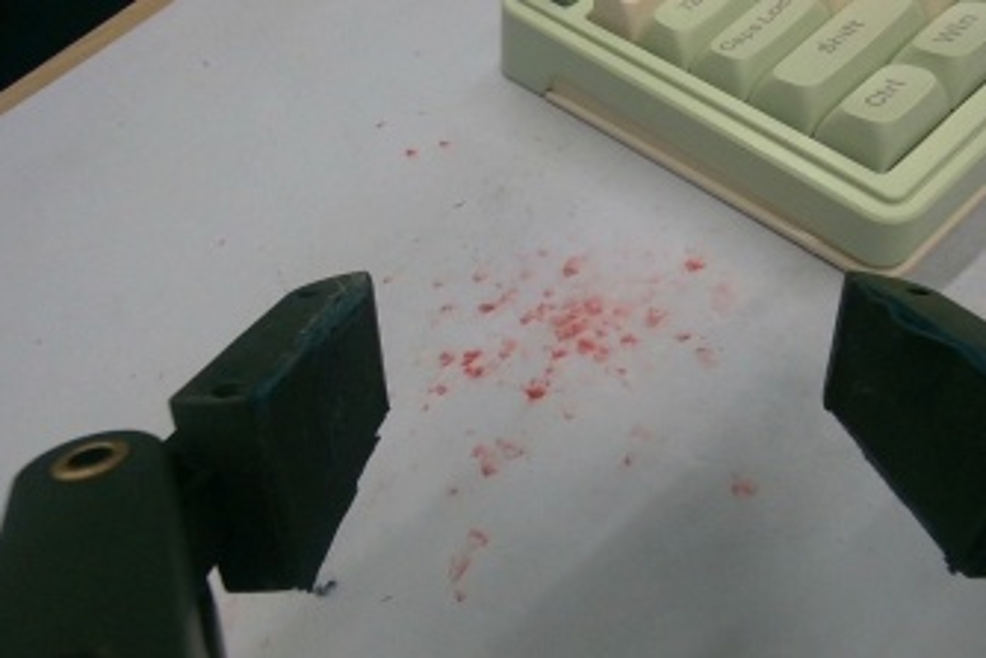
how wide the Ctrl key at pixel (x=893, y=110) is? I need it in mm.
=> It's about 16 mm across.
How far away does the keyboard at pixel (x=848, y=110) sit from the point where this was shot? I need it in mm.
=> Approximately 133 mm.
